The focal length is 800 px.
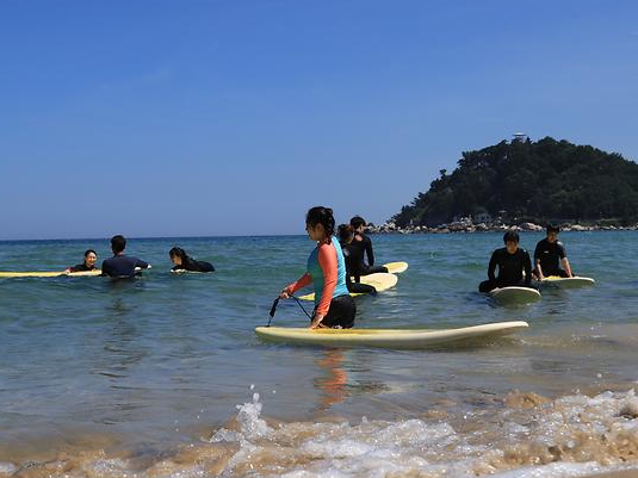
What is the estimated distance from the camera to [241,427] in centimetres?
473

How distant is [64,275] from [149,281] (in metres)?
1.83

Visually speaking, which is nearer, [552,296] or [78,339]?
[78,339]

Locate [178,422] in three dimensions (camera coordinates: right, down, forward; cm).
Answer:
(-86, 113, 495)

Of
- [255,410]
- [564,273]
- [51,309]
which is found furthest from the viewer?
[564,273]

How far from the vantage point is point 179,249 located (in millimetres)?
19552

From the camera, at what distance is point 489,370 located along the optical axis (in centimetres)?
677

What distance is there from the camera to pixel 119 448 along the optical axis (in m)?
4.33

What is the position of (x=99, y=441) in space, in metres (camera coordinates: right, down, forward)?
(-1.23, 1.13, 4.51)

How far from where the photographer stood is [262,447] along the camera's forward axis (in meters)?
4.13

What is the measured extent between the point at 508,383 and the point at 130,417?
2.83 m

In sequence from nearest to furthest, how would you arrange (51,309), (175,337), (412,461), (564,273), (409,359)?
1. (412,461)
2. (409,359)
3. (175,337)
4. (51,309)
5. (564,273)

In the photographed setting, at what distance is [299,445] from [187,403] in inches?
60.4

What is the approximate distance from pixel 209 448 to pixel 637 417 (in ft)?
7.79

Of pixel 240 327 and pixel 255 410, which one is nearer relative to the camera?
pixel 255 410

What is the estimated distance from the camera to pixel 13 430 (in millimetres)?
4801

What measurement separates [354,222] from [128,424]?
883cm

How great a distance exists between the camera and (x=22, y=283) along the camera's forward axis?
53.7 ft

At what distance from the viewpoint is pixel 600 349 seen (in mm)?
7813

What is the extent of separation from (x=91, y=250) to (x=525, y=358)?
13921 mm

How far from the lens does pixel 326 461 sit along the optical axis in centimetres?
378

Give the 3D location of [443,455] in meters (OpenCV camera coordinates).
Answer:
(0.59, 1.03, 3.85)
